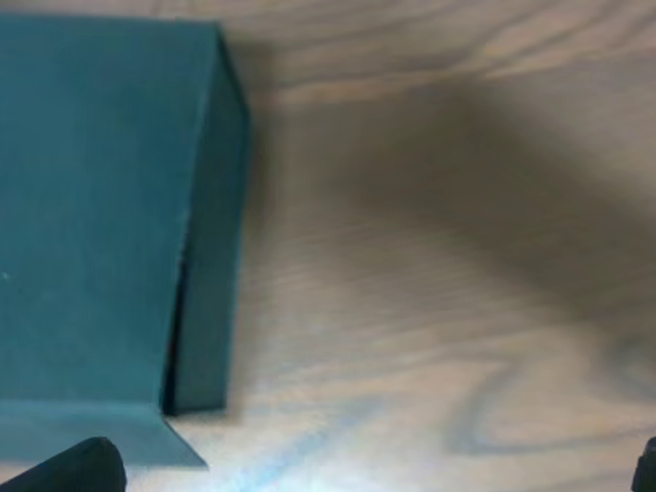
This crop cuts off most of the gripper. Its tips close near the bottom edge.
Query: lateral offset of the box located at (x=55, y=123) from the end effector's fingertips.
Result: 14.4cm to the left or so.
Query: The box: how far in front of the fingers, along the direction the hand points?
Result: Roughly 16.8cm ahead of the tips.
Query: how much up/down does the arm need to go, in the tool frame, to face the box straight on
Result: 4.2cm up in the tool frame.
